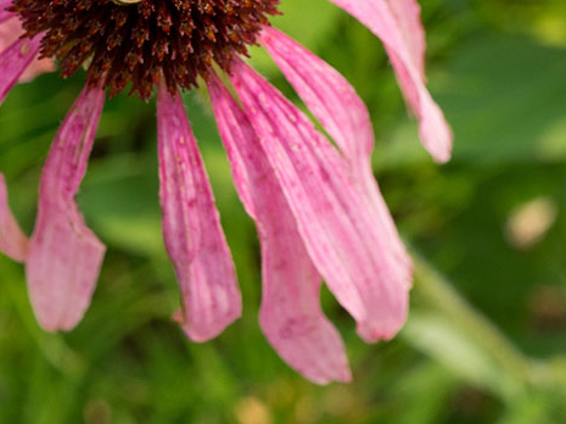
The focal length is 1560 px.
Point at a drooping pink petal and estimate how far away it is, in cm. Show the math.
Location: (278, 255)
Edges: (212, 74), (321, 384)
Apparent span = √((321 − 212)² + (384 − 74)²) = 329 px
Actual span ≈ 2.9 cm
Distance = focal length × actual span ÷ apparent span = 1560 × 2.9 ÷ 329 = 13.8 cm
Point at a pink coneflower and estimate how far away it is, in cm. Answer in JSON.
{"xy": [188, 55], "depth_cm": 14.4}
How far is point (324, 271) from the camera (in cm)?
13.5
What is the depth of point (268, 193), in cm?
14.2
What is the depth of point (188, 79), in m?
0.144
